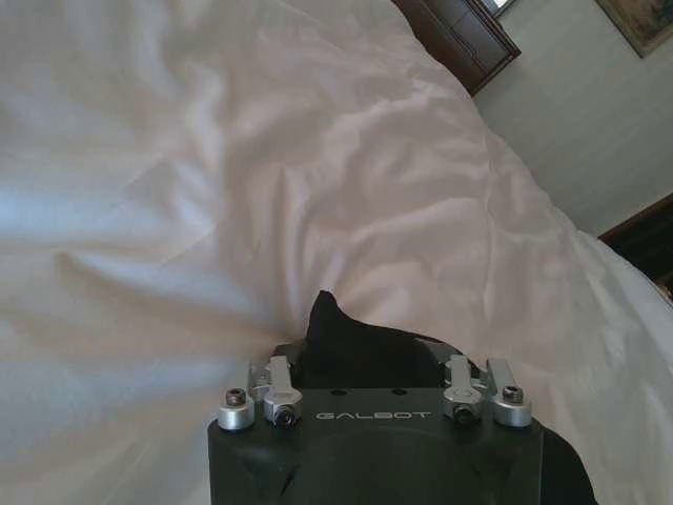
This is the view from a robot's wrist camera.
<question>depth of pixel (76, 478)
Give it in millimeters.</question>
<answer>110</answer>
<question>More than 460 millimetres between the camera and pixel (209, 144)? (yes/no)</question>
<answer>No.</answer>
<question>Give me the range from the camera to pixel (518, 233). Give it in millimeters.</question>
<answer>652</answer>
